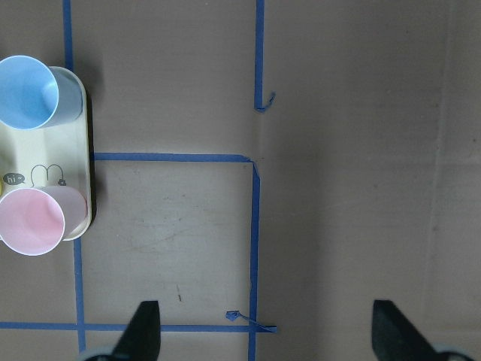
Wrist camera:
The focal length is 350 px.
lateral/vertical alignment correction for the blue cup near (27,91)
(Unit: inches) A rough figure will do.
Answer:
left by 11 / up by 5
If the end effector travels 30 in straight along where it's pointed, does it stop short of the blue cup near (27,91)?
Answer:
no
